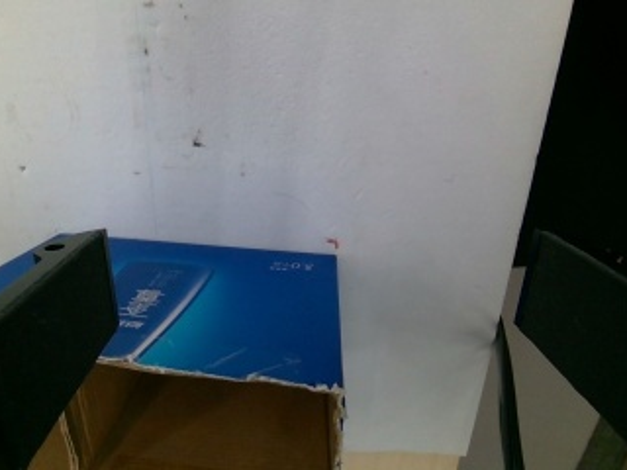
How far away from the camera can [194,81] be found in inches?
12.27

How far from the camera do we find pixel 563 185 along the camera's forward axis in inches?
16.01

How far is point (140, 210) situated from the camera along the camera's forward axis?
13.67 inches

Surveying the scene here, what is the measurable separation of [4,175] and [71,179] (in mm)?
59

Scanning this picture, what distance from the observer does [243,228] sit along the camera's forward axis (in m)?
0.352

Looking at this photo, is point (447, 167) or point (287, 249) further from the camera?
point (287, 249)

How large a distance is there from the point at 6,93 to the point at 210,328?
0.257m

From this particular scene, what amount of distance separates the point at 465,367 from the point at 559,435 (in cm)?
106.9

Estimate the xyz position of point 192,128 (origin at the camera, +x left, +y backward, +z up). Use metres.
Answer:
(0.094, -0.324, 0.083)

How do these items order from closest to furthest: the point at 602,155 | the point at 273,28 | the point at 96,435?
the point at 96,435 < the point at 273,28 < the point at 602,155

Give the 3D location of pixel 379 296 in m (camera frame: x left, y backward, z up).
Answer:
(-0.056, -0.373, -0.053)

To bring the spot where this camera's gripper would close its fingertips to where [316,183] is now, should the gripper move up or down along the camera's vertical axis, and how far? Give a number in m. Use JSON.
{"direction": "up", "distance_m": 0.049}

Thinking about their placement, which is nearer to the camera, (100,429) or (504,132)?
(100,429)

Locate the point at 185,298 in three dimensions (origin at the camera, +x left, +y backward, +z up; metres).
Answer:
(0.084, -0.271, -0.042)

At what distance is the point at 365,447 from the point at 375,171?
283 millimetres

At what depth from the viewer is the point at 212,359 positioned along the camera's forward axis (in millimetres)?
216

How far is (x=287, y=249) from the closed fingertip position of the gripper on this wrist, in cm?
24.6

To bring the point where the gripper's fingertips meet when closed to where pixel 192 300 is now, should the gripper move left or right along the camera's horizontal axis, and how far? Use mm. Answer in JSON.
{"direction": "left", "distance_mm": 78}

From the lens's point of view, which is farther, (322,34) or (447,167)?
(447,167)

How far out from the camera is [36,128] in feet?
1.062

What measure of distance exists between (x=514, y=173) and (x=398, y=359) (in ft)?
0.614

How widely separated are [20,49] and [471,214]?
14.59 inches

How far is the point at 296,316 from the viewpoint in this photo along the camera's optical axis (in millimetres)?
263

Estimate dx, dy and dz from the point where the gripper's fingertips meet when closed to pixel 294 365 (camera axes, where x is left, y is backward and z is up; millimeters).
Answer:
(10, -105, -59)

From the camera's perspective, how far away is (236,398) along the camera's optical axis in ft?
1.065

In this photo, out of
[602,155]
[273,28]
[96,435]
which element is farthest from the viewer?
[602,155]

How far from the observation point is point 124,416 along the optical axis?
29.5 centimetres
